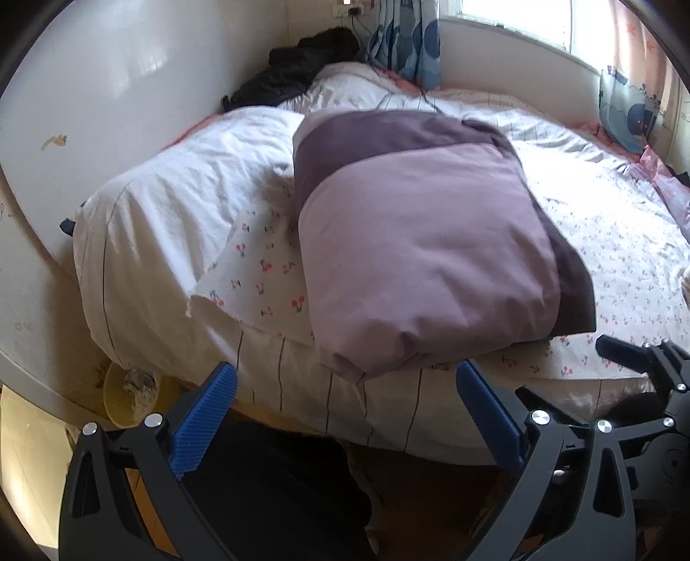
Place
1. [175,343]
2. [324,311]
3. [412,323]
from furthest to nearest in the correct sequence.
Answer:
[175,343] > [324,311] > [412,323]

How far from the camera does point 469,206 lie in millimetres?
174

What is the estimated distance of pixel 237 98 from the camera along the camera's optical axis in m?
0.62

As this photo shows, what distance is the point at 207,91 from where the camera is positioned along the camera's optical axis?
571mm

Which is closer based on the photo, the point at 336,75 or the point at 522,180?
the point at 522,180

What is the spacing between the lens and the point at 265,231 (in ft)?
1.04

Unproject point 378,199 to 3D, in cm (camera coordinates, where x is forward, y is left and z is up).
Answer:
(18.4, -2.5, 6.4)

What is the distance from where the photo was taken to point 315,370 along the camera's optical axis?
0.815 ft

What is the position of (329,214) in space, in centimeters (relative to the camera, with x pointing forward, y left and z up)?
(20.1, 1.1, 5.7)

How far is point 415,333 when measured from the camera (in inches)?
5.70

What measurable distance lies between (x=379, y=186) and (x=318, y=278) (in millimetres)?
83

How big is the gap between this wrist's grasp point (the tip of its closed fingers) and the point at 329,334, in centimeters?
3.4

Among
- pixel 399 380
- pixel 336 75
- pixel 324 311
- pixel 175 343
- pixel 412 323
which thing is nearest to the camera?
pixel 412 323

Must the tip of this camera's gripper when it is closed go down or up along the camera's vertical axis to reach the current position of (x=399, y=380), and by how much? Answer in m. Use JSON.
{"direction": "down", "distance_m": 0.052}

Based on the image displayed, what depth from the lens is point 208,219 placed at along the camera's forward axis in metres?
0.29

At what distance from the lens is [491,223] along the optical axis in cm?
16.7

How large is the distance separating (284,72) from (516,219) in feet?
2.75

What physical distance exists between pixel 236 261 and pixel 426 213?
0.21 meters

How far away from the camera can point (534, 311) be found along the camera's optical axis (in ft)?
0.50

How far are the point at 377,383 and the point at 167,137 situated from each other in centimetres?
76.4

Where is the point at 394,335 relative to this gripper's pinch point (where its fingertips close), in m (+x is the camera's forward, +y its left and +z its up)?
(0.015, -0.028, 0.008)

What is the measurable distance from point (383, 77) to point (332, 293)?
1025 mm

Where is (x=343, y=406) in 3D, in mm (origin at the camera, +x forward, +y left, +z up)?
(255, 1, -123)

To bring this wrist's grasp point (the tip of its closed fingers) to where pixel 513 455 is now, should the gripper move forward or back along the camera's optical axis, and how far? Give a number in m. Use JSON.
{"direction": "back", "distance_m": 0.077}

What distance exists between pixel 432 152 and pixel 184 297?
0.912ft

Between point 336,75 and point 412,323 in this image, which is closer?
point 412,323
